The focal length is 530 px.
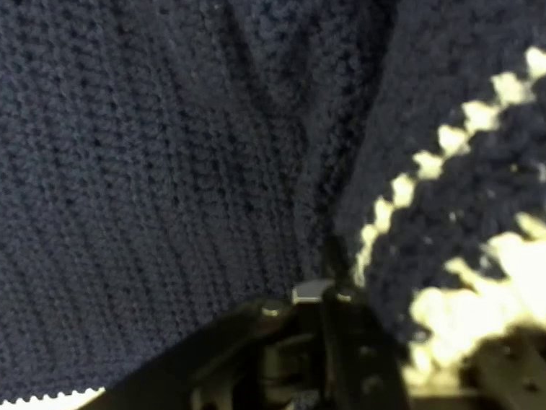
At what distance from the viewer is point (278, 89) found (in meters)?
0.249

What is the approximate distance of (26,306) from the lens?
30.1 cm

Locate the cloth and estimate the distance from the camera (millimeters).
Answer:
[82, 169], 261 millimeters

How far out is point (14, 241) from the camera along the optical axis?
278 millimetres

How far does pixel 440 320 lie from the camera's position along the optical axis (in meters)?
0.101

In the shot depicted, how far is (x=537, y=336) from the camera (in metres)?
0.105

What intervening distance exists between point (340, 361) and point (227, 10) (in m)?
0.175

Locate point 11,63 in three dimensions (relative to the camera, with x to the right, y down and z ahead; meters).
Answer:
(-0.116, -0.063, 0.233)

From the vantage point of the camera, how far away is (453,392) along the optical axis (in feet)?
0.325

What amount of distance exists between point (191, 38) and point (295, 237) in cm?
11.6

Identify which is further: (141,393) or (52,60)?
(52,60)

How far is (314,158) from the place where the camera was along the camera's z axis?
26.5cm

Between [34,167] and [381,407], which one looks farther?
[34,167]

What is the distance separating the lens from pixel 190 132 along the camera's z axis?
26.4cm

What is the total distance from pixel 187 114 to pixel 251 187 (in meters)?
0.049

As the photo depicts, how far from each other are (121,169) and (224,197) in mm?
53

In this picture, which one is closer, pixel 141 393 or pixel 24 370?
pixel 141 393

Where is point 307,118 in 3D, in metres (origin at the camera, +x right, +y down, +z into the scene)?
(0.017, -0.042, 0.259)
